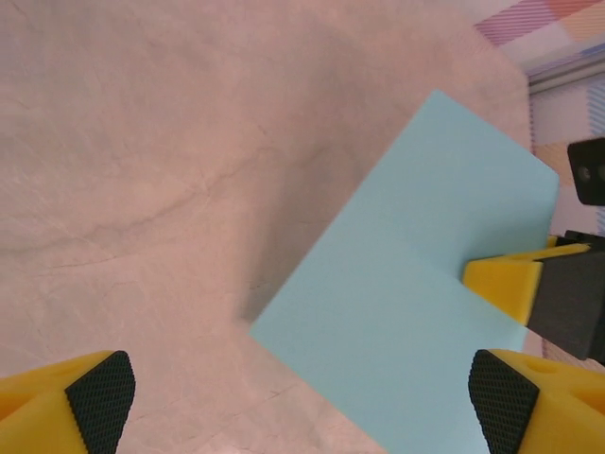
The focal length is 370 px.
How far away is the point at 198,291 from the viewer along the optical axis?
0.235 meters

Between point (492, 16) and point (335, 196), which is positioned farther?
point (492, 16)

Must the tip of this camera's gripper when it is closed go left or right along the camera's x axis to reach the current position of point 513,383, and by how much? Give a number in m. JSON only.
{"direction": "right", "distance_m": 0.043}

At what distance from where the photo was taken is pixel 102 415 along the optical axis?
0.079 metres

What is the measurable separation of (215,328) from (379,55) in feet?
1.021

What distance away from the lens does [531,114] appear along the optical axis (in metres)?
0.734

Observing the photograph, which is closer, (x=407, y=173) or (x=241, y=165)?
(x=407, y=173)

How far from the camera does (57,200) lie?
0.188 meters

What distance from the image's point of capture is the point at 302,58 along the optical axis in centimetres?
30.8

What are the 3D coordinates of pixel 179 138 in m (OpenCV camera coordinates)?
(-0.074, -0.056, 0.233)

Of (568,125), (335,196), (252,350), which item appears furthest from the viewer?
(568,125)

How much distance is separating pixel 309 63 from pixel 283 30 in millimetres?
34

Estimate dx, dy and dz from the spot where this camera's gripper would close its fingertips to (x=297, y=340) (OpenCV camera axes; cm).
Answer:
(-0.1, 3.0, 12.3)

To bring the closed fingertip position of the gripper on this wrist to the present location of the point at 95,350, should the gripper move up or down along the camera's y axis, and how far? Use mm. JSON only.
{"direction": "down", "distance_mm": 30}

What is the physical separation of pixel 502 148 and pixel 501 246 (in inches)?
2.26

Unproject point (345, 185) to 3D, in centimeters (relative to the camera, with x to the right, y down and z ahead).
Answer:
(4.3, -3.8, 33.2)

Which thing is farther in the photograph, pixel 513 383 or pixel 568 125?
pixel 568 125

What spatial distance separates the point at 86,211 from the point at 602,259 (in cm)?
26.4

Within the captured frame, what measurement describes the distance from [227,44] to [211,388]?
233 mm

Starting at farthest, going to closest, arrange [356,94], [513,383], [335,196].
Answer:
1. [356,94]
2. [335,196]
3. [513,383]

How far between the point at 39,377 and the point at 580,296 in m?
0.222

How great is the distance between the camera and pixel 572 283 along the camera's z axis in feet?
0.600

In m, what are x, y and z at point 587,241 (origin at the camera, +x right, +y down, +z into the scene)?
(0.173, 0.008, 0.219)

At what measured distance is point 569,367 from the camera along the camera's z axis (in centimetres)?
7.7

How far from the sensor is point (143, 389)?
210 mm

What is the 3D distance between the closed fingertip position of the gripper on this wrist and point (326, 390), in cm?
13.8

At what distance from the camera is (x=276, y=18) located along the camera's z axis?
0.292 metres
